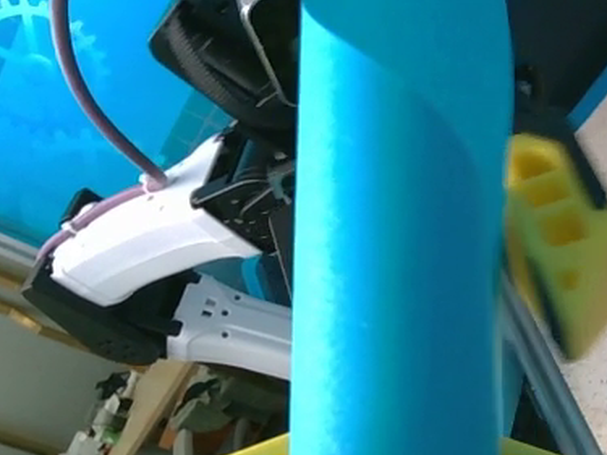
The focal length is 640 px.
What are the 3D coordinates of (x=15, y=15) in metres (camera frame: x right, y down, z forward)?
(-0.312, -0.232, 0.730)

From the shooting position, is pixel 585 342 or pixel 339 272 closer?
pixel 339 272

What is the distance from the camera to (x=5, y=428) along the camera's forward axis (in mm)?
2807

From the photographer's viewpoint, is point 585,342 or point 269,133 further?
point 269,133

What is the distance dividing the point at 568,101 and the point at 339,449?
0.818 metres

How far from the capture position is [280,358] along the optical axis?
52.3 cm

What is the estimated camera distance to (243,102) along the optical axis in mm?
289

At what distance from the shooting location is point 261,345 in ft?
1.713

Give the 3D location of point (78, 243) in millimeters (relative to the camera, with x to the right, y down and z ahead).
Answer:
(-152, 11, 454)

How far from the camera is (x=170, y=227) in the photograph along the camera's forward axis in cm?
38.6

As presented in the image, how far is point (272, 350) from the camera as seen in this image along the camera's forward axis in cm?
52.2

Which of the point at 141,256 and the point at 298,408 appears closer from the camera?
the point at 298,408

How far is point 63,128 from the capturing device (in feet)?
2.605

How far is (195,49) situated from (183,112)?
1.680ft

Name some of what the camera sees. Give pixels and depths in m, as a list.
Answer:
- curve (395, 233): 0.054 m

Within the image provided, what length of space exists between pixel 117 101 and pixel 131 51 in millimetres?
63

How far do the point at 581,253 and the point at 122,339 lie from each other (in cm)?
41.2

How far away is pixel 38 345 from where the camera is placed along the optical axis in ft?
8.941
